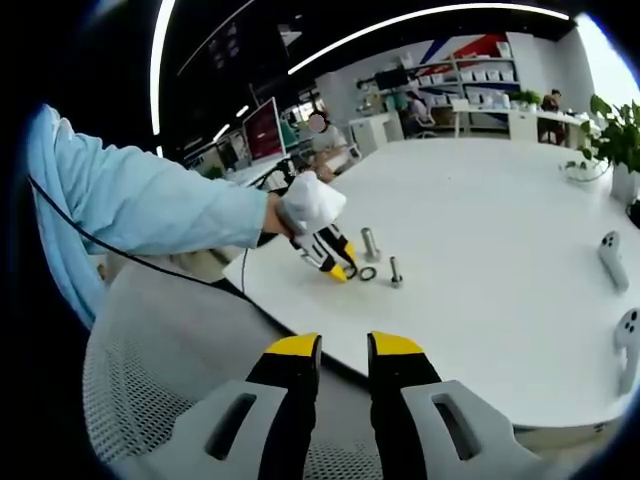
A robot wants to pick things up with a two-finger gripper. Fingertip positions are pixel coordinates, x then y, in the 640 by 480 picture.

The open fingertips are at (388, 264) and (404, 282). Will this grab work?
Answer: Yes

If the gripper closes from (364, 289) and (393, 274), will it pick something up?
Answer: No

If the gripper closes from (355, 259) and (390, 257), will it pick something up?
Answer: No

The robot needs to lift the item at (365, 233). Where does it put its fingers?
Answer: [[354, 242], [385, 244]]

